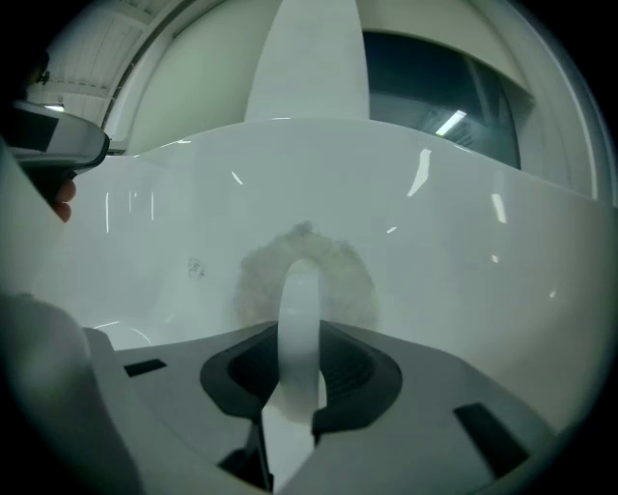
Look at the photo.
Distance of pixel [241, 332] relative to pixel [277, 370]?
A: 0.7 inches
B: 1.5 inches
B: 1.5 inches
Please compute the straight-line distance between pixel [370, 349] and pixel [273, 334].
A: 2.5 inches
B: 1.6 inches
A: 2.5 inches
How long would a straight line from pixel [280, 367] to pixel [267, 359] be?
0.7 inches
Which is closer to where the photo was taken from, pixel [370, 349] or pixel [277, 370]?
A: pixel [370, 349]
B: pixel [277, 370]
A: pixel [370, 349]
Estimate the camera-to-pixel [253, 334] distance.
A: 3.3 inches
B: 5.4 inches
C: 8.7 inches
A: 3.3 inches
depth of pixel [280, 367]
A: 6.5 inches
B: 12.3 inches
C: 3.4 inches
C: 3.4 inches
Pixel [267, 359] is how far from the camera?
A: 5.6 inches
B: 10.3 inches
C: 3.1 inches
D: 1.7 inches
C: 3.1 inches
